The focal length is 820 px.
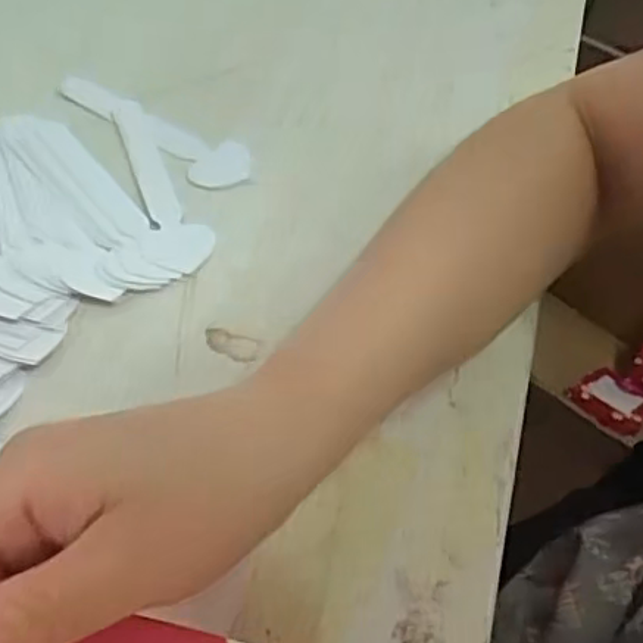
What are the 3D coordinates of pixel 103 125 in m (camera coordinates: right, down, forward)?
(-0.117, -0.106, 0.440)

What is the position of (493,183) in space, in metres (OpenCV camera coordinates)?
(0.070, -0.056, 0.326)

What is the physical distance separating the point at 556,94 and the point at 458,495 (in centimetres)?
17.6

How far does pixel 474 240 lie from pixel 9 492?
0.599 feet

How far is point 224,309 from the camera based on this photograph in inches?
14.92

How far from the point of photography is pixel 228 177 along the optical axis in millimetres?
423

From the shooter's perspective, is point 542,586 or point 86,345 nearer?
point 86,345

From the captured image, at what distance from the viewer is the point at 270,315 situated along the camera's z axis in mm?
379

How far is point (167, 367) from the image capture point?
1.191ft

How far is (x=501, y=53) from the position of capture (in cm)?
48.6

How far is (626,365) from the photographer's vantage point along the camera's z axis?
116.6 centimetres

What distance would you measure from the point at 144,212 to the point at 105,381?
0.09 metres

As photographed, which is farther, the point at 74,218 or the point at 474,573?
the point at 74,218

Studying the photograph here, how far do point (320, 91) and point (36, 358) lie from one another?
21.2cm

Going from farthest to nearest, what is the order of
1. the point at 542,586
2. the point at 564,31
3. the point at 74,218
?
the point at 564,31 → the point at 542,586 → the point at 74,218

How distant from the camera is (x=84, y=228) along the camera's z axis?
1.299ft

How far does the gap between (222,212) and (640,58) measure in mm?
206

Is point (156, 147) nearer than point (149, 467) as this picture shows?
No

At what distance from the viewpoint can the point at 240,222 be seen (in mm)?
405

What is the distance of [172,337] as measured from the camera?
1.212ft

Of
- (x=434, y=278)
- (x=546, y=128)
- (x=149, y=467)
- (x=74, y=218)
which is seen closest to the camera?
(x=149, y=467)

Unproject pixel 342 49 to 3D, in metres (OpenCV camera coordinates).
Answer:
(0.012, -0.158, 0.467)

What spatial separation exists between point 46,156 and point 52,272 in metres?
0.08
